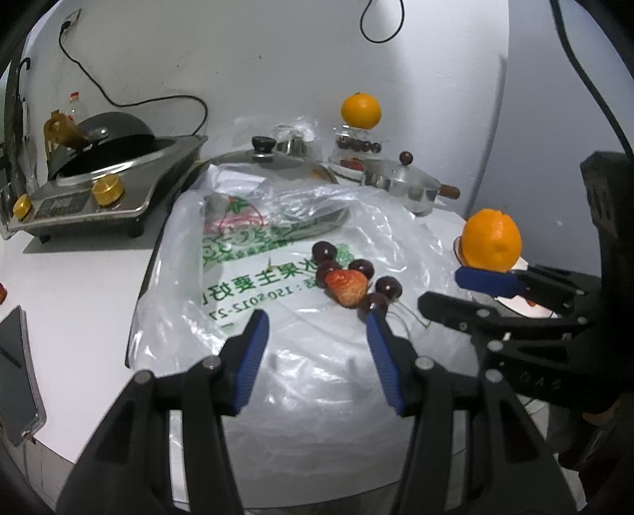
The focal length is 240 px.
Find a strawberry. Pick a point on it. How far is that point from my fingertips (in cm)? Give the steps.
Where the fingertips would meet: pixel (315, 319), depth: about 13.1 cm
Strawberry: pixel (348, 285), depth: about 21.2 cm
Forward = object depth - fingertip depth = 21.2 - 13.1 = 8.1 cm
Right of the fingertips: about 2.9 cm
Down from the fingertips: about -1.0 cm
Distance = sqrt(forward^2 + right^2 + down^2) = sqrt(8.1^2 + 2.9^2 + (-1.0)^2) = 8.7 cm
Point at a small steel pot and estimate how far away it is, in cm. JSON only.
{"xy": [417, 190], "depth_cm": 39.2}
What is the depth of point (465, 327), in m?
0.11
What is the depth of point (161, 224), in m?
0.30
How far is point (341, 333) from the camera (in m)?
0.20
